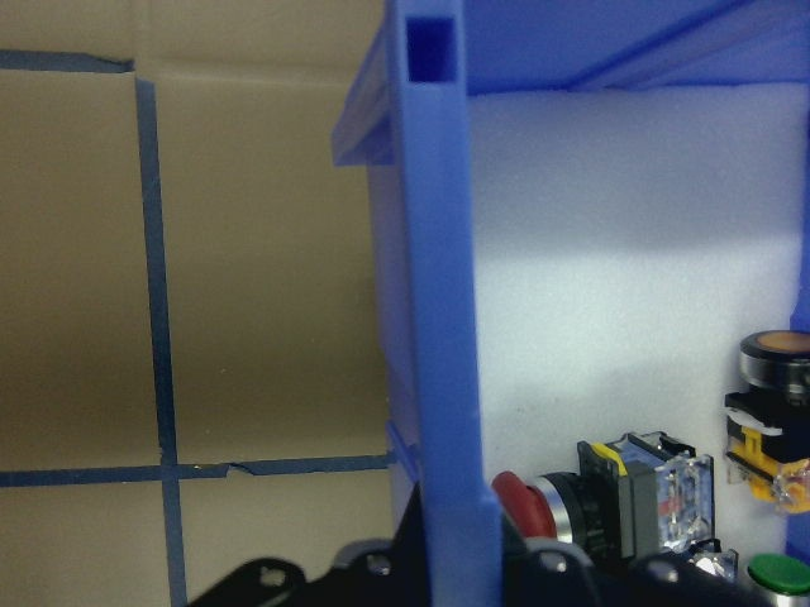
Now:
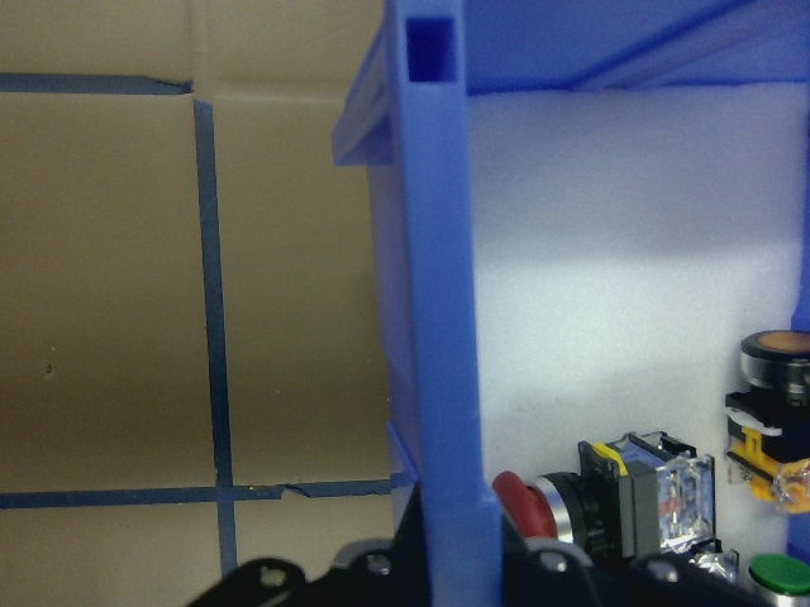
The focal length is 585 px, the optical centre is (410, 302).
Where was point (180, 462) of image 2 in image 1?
[123, 442]
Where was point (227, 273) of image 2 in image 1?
[170, 254]
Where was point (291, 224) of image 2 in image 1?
[235, 205]
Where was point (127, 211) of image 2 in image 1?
[66, 190]
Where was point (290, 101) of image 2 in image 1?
[233, 82]
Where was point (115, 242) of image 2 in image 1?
[55, 221]
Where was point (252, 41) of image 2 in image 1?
[194, 20]
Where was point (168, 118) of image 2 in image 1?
[109, 96]
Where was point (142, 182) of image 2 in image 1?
[82, 161]
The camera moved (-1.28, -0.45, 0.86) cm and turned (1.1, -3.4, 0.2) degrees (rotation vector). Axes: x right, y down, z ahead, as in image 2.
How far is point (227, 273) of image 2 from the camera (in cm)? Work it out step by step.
Same point in image 1: (170, 254)
Lens distortion: small
Corrected for the turn = (170, 254) rotated by (-1.1, 3.4, -0.2) degrees = (210, 267)
Parallax in x = 210 - 227 = -17 px
Pixels from centre = 210 - 410 = -200 px
Depth = (focal length * move right - pixels from centre * move ahead) / parallax = (585 * (-1.28) - (-200) * 0.86) / (-17) = (-748.8 - (-172)) / (-17) = -576.8 / (-17) = 33.9 cm
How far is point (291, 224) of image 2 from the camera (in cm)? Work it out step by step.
Same point in image 1: (235, 205)
Lens distortion: small
Corrected for the turn = (235, 205) rotated by (-1.1, 3.4, -0.2) degrees = (272, 218)
Parallax in x = 272 - 291 = -19 px
Pixels from centre = 272 - 410 = -138 px
Depth = (focal length * move right - pixels from centre * move ahead) / parallax = (585 * (-1.28) - (-138) * 0.86) / (-19) = (-748.8 - (-118.68)) / (-19) = -630.12 / (-19) = 33.2 cm
